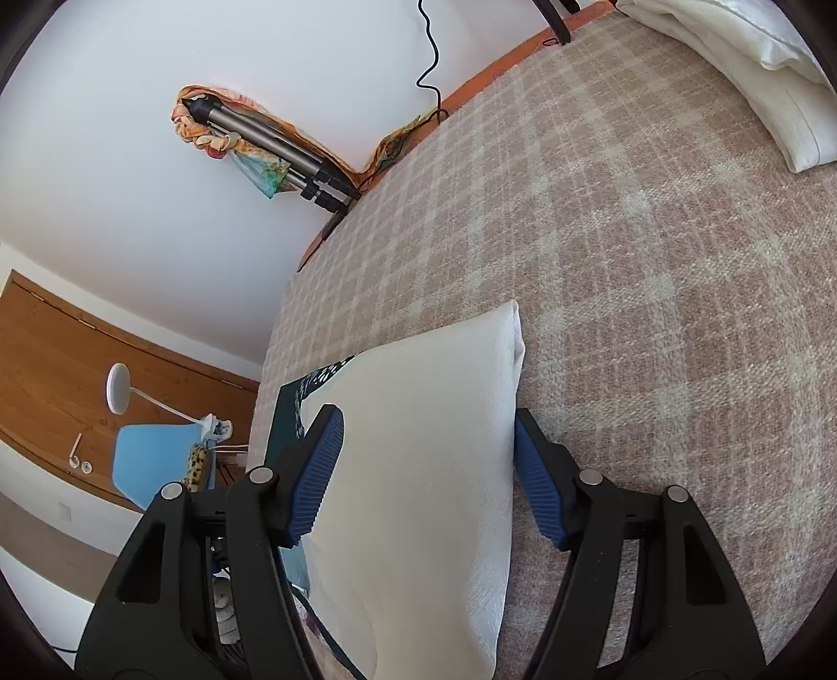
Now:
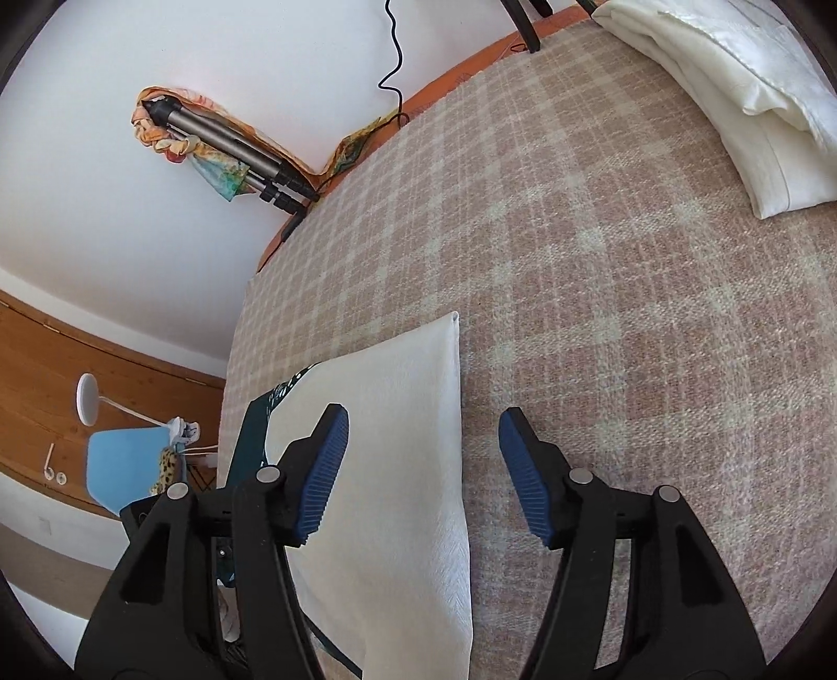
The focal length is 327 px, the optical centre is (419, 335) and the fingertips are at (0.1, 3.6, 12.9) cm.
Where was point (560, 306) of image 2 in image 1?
[609, 268]
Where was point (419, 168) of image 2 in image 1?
[460, 157]
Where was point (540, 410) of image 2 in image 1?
[593, 377]
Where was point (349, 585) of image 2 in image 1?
[365, 588]
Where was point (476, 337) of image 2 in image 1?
[522, 307]
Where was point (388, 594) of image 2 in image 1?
[408, 600]
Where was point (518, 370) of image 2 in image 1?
[568, 337]
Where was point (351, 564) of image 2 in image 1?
[370, 566]
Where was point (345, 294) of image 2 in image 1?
[386, 280]
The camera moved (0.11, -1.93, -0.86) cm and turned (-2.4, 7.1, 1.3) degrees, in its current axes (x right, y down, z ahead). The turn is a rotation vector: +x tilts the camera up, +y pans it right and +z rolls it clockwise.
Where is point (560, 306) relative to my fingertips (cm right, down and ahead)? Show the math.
In image 1: (609, 268)
Lens distortion: too large to triangulate
Depth by eye ≈ 11.9 cm
Right of the camera ≈ 5.5 cm
Down from the camera ≈ -1.1 cm
From the fingertips = (right, down, depth) - fingertips = (5.5, -1.1, 11.9) - (0.1, 3.6, 12.9) = (5.4, -4.7, -1.0) cm
Between the fingers? no
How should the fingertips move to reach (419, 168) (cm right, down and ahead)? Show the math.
In image 1: (460, 157)
Lens distortion: too large to triangulate
Depth by eye ≈ 23.4 cm
Right of the camera ≈ 0.0 cm
Down from the camera ≈ -13.1 cm
From the fingertips = (right, down, depth) - fingertips = (0.0, -13.1, 23.4) - (0.1, 3.6, 12.9) = (-0.1, -16.7, 10.5) cm
Between the fingers? no
